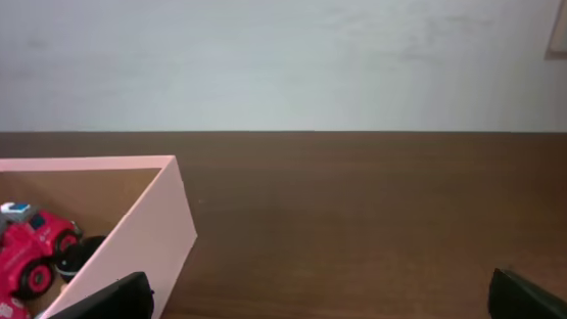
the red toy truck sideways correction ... 0.260 m left
